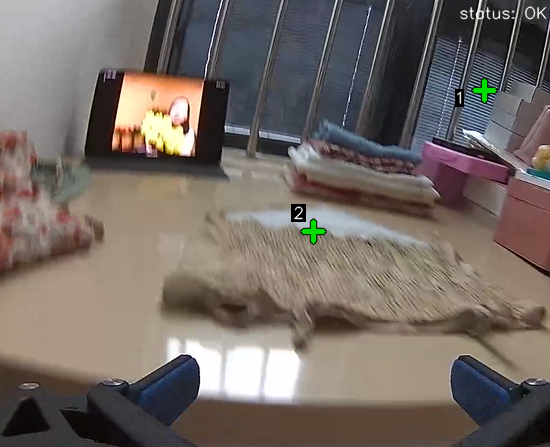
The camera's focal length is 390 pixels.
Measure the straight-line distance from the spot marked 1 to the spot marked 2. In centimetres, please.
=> 84.9 cm
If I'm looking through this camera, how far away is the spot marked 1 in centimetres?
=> 98.6 cm
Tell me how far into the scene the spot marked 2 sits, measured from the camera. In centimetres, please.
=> 49.4 cm
